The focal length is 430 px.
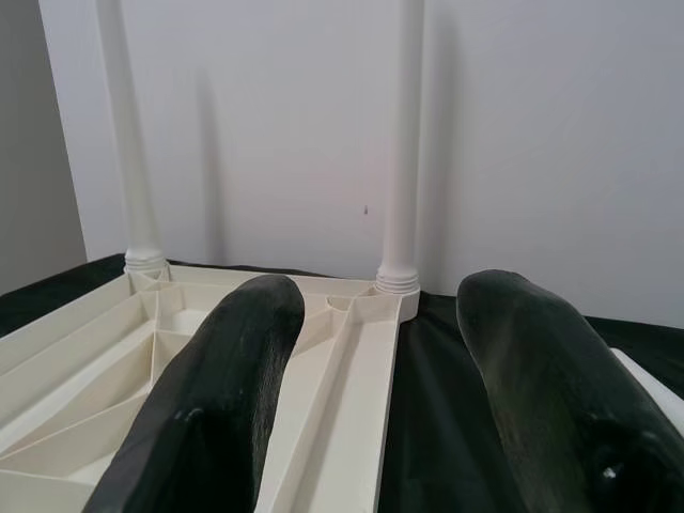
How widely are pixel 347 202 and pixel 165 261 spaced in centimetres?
24.3

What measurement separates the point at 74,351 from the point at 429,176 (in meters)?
0.413

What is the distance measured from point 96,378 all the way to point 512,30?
0.515 m

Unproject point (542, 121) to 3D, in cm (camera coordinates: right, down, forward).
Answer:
(22.1, -14.2, 47.2)

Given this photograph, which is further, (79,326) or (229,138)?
(229,138)

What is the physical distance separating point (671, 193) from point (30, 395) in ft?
2.047

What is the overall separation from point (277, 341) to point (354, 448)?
23.0 centimetres

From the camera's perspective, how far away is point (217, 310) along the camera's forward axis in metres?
0.078

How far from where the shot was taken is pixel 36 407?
1.065 ft

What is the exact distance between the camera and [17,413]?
31.9 centimetres

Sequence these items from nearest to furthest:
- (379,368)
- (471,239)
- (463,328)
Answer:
1. (463,328)
2. (379,368)
3. (471,239)

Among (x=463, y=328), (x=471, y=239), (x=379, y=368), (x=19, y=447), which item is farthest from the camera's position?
(x=471, y=239)

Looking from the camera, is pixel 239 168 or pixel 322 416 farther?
pixel 239 168

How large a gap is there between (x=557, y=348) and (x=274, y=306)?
0.159 feet

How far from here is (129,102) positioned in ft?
1.582

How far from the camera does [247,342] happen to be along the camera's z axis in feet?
0.223

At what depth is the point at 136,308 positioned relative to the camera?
0.471 m

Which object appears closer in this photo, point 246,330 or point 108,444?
point 246,330

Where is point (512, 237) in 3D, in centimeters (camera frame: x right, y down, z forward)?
(20.2, -1.5, 50.7)

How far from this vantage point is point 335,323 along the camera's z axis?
17.54 inches

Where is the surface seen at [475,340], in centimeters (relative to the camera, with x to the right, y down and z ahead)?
(2.9, 2.0, 9.4)

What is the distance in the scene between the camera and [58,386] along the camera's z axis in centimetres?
35.1

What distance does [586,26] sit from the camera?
0.437 m
